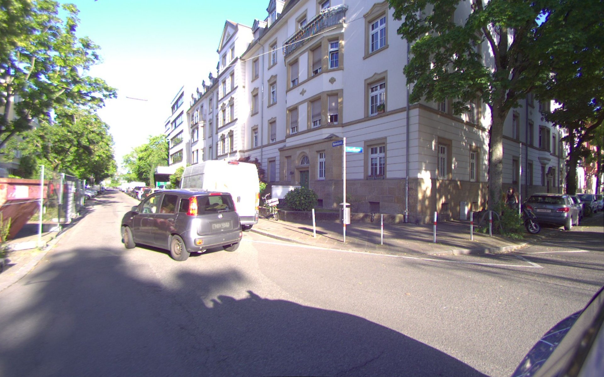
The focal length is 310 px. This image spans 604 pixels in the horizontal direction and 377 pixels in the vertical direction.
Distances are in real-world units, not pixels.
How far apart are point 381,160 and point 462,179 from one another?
14.6 feet

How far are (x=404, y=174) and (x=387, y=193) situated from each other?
1255mm

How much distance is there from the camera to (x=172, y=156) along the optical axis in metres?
70.0

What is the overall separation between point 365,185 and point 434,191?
343 cm

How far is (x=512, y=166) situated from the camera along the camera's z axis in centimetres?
2171

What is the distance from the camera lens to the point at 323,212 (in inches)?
558

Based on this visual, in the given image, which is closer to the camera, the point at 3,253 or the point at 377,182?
the point at 3,253

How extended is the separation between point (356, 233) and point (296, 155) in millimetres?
11279

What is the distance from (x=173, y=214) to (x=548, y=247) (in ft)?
33.8

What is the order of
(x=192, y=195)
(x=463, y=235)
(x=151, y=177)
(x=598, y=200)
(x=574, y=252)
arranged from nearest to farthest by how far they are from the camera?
1. (x=192, y=195)
2. (x=574, y=252)
3. (x=463, y=235)
4. (x=598, y=200)
5. (x=151, y=177)

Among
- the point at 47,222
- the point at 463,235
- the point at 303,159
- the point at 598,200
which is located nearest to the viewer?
the point at 463,235

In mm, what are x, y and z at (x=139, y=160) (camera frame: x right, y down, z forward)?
(-34960, -5126, 68908)

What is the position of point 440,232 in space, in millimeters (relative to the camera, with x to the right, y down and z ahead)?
(5060, 1613, 11077)

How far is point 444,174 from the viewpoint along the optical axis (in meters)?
15.6

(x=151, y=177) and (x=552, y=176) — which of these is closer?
(x=552, y=176)

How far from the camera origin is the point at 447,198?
15.2m

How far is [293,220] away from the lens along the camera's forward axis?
14.4 metres

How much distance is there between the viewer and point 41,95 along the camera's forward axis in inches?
534

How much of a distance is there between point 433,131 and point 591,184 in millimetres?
47835

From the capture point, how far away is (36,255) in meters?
7.23

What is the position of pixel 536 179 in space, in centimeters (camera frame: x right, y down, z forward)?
(1966, -41, 2576)

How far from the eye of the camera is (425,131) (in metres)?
13.9
